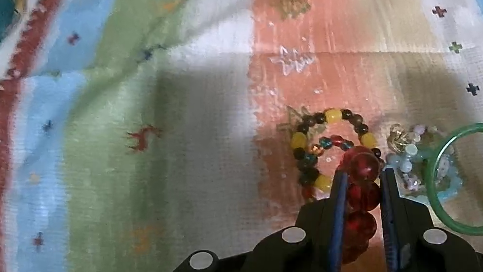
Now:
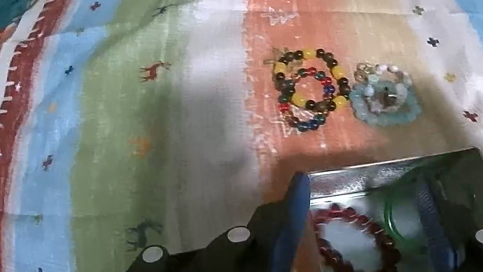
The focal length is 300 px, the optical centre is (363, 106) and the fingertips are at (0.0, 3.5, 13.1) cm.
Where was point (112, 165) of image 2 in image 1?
[110, 259]
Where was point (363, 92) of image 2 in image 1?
[399, 167]
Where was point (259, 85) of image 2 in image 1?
[273, 161]
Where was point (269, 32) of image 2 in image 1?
[281, 85]
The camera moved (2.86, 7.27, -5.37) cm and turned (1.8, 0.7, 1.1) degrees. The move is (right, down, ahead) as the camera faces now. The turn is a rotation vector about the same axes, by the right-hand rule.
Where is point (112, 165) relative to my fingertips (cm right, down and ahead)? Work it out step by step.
Same point in image 1: (110, 259)
Lens distortion: too large to triangulate
Depth ≈ 19.0 cm
Right of the camera ≈ -22.0 cm
Down from the camera ≈ 5.1 cm
From the fingertips = (right, down, depth) − fingertips = (-22.0, 5.1, 19.0) − (0.0, 3.5, 13.1) = (-22.0, 1.6, 5.9) cm
Between the fingers? no
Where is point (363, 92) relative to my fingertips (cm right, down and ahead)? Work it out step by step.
Same point in image 1: (399, 167)
Lens distortion: small
With the camera's turn undone = (399, 167) rotated by (-1.8, -0.7, -1.1) degrees = (397, 176)
Parallax in y = 176 − 92 = 84 px
Pixels from centre = 176 − 106 = 70 px
Depth = (focal length × move down − pixels from centre × move ahead) / parallax = (300 × 7.27 − 70 × (-5.37)) / 84 = (2181 − (-375.9)) / 84 = 2556.9 / 84 = 30.4 cm
Right of the camera = (x − centre x) × depth / focal length = (363 − 363) × 30.4 / 300 = 0.0 cm
Down from the camera = (y − centre y) × depth / focal length = (92 − 106) × 30.4 / 300 = -1.4 cm
From the fingertips = (right, down, depth) − fingertips = (0.0, -1.4, 30.4) − (0.0, 3.5, 13.1) = (0.0, -4.9, 17.3) cm
Between the fingers? no
